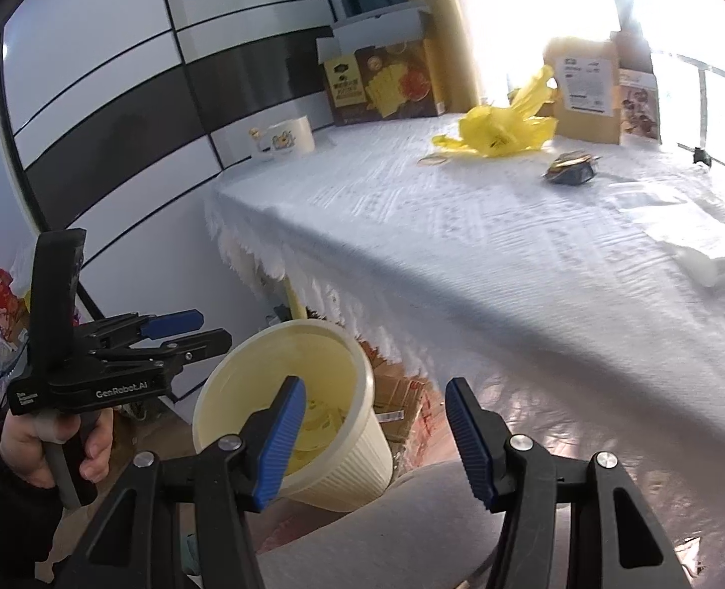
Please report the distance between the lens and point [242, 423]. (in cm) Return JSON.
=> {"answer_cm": 37.5}
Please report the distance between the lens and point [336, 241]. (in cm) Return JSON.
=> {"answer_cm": 25.2}
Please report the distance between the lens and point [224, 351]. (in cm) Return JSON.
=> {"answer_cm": 20.7}
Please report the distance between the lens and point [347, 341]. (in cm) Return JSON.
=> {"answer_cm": 33.8}
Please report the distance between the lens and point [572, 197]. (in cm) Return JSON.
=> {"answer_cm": 21.6}
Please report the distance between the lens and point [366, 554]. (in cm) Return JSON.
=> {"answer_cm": 18.7}
